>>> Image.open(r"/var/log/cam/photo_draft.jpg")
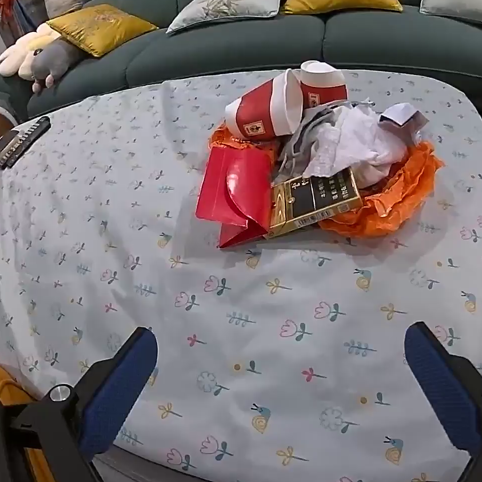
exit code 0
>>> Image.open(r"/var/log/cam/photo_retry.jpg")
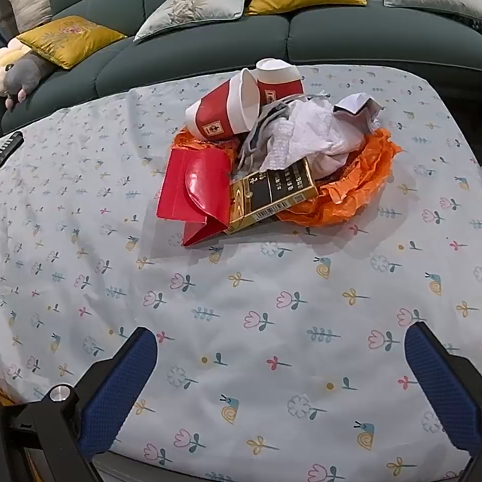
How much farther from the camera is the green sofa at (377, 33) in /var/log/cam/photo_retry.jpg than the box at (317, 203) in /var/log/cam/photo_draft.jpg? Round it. 48 cm.
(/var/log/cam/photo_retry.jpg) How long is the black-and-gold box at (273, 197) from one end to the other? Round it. 8 cm.
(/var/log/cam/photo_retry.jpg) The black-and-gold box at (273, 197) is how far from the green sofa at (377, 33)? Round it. 81 cm.
